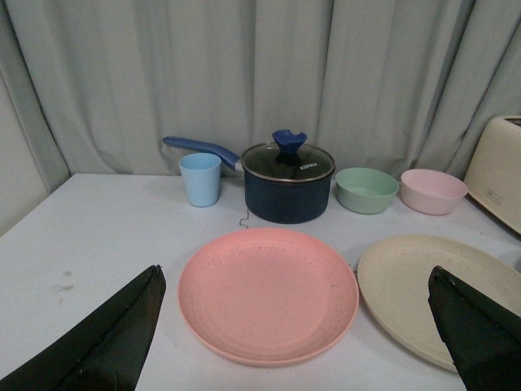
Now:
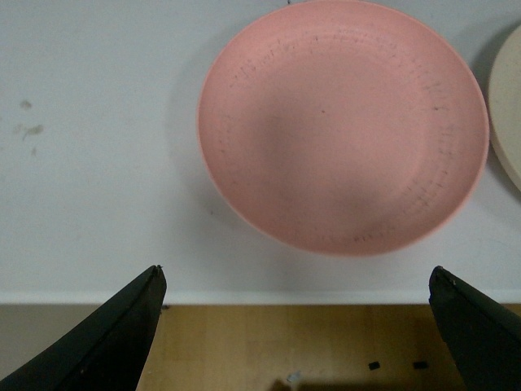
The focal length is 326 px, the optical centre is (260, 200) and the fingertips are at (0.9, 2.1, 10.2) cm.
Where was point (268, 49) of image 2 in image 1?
[230, 251]
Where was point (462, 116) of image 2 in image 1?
[347, 289]
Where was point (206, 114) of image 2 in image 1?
[185, 282]
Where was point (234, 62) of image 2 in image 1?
[208, 256]
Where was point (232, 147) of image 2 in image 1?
[198, 302]
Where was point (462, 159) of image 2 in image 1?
[347, 312]
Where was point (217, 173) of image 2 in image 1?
[186, 314]
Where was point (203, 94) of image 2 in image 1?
[184, 270]
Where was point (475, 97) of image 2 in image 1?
[351, 278]
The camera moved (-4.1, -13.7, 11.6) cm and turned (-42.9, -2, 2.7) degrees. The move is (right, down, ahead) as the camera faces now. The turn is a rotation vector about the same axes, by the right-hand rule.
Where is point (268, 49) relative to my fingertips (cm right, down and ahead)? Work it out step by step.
Match in image 1: (230, 251)
Lens distortion: small
Without the rotation = (230, 251) rotated by (42.9, 2, -2.7) degrees = (234, -18)
Parallax in y = -18 - 49 = -67 px
Pixels from centre = -18 - 200 = -218 px
Depth = (focal length × move down - pixels from centre × move ahead) / parallax = (326 × (-13.7) - (-218) × 11.6) / (-67) = (-4466.2 - (-2528.8)) / (-67) = -1937.4 / (-67) = 28.9 cm
Right of the camera = (x - centre x) × depth / focal length = (268 - 260) × 28.9 / 326 = 0.7 cm
Down from the camera = (y - centre y) × depth / focal length = (49 - 200) × 28.9 / 326 = -13.4 cm
From the fingertips = (right, down, depth) - fingertips = (0.7, -13.4, 28.9) - (0.9, 2.1, 10.2) = (-0.2, -15.5, 18.7) cm
Between the fingers? no
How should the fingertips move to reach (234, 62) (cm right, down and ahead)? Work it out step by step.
Match in image 1: (208, 256)
Lens distortion: small
Without the rotation = (208, 256) rotated by (42.9, 2, -2.7) degrees = (209, -10)
Parallax in y = -10 - 62 = -72 px
Pixels from centre = -10 - 200 = -210 px
Depth = (focal length × move down - pixels from centre × move ahead) / parallax = (326 × (-13.7) - (-210) × 11.6) / (-72) = (-4466.2 - (-2436)) / (-72) = -2030.2 / (-72) = 28.2 cm
Right of the camera = (x - centre x) × depth / focal length = (234 - 260) × 28.2 / 326 = -2.2 cm
Down from the camera = (y - centre y) × depth / focal length = (62 - 200) × 28.2 / 326 = -11.9 cm
From the fingertips = (right, down, depth) - fingertips = (-2.2, -11.9, 28.2) - (0.9, 2.1, 10.2) = (-3.1, -14.0, 18.0) cm
Between the fingers? no
